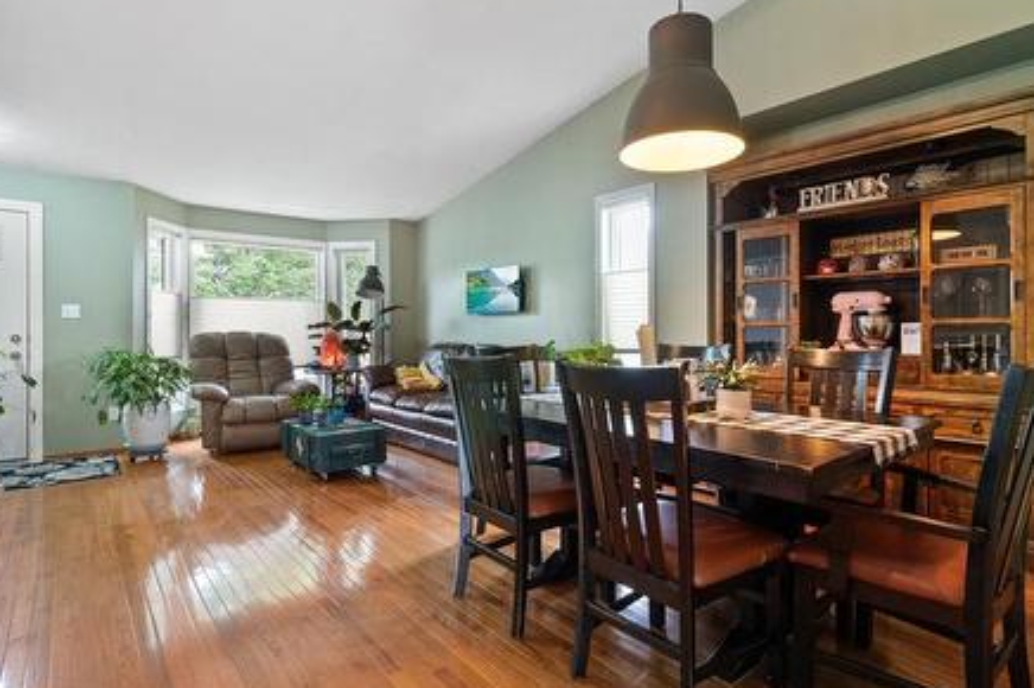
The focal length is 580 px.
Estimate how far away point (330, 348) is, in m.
4.977
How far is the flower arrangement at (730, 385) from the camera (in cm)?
217.2
